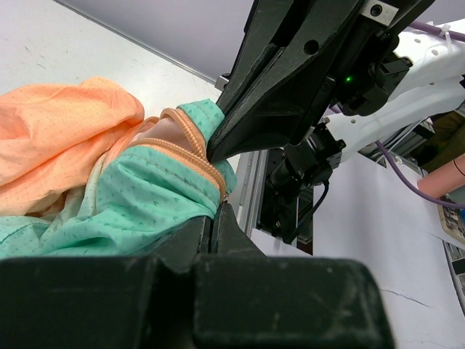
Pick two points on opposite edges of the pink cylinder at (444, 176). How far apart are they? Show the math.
Real size ≈ 6.1 cm
Opposite edges: (439, 168), (452, 189)
Size in the image = √((452 - 439)² + (189 - 168)²) = 25 px
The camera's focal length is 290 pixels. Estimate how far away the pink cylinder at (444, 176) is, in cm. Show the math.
Depth = focal length × real size / size in the image = 290 × 6.1 / 25 = 70.8 cm
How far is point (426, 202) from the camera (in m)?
0.751
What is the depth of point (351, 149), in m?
0.418
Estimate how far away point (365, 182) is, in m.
0.682
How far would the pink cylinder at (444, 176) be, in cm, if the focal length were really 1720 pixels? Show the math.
Depth = focal length × real size / size in the image = 1720 × 6.1 / 25 = 419.7 cm
